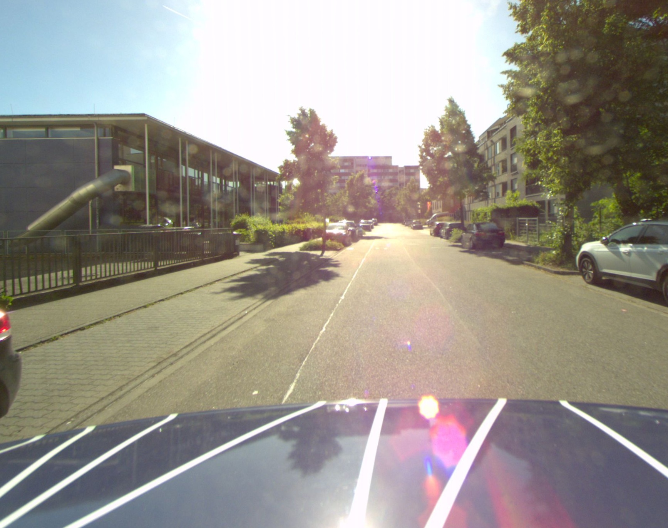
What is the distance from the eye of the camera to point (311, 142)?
1890 centimetres

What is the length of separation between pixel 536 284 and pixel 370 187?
34.3 m

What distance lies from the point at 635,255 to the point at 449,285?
4.01m

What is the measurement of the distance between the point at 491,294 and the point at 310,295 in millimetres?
4150

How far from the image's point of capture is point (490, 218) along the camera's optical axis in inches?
1035

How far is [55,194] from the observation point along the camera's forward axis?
67.1 ft

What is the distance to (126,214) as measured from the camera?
22310 mm

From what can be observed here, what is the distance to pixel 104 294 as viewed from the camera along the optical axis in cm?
890

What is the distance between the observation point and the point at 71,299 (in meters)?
8.13

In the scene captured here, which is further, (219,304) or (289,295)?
(289,295)

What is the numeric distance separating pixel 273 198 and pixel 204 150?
16309 mm

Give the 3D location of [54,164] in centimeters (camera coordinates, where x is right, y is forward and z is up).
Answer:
(-1436, 2027, 534)

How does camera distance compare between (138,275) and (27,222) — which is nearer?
(138,275)

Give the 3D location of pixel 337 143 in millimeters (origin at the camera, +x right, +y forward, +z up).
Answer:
(316, 19135, 6717)

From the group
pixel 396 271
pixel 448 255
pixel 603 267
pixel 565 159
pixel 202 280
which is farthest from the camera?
pixel 448 255

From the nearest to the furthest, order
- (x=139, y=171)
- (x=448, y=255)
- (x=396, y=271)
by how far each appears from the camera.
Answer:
(x=396, y=271) < (x=448, y=255) < (x=139, y=171)

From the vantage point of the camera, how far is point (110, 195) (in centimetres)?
2001

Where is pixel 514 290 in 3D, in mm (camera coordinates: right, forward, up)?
(4415, 8076, -652)

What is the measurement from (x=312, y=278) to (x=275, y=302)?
120 inches

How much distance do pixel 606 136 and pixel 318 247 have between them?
45.4ft

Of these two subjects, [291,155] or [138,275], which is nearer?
[138,275]

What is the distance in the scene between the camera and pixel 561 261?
1011 centimetres

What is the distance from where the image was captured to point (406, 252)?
1831 centimetres
